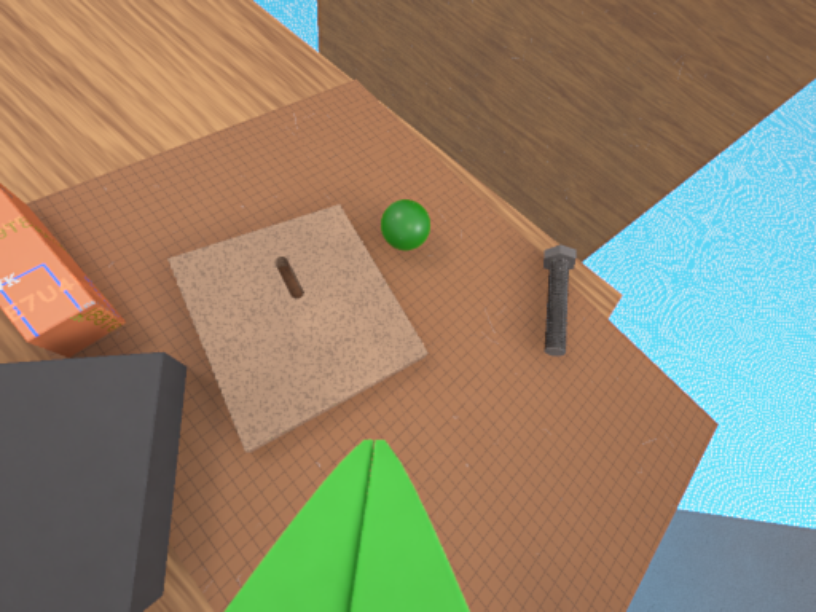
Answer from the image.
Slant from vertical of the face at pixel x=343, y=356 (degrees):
90
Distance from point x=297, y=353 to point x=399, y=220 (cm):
11.8
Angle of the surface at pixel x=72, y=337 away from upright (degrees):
0
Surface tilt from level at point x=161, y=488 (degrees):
90
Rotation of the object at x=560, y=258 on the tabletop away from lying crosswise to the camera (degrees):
76
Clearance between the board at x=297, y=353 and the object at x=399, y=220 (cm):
1.7
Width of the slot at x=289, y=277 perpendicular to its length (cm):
0.9
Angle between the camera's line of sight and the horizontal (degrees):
64
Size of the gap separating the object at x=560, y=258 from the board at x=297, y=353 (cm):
9.3
